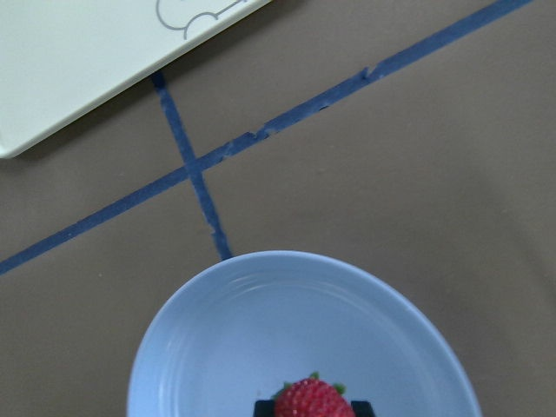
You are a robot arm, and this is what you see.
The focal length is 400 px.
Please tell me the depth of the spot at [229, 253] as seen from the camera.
Approximately 26.4cm.
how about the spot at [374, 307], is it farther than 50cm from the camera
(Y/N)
N
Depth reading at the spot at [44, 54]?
It's about 32.0cm away.
